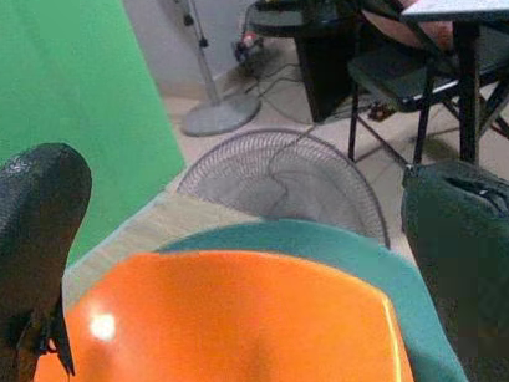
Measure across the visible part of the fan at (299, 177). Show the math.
Real span ≈ 32.9 cm
Endpoints: (203, 156), (374, 195)
Apparent span = √((374 - 203)² + (195 - 156)²) = 175 px
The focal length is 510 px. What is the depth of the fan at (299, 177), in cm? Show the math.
Distance = focal length × real span / apparent span = 510 × 32.9 / 175 = 95.9 cm
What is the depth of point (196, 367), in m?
0.264
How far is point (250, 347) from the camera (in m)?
0.254
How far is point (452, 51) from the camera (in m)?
1.043
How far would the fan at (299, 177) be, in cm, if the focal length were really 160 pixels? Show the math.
Distance = focal length × real span / apparent span = 160 × 32.9 / 175 = 30.1 cm
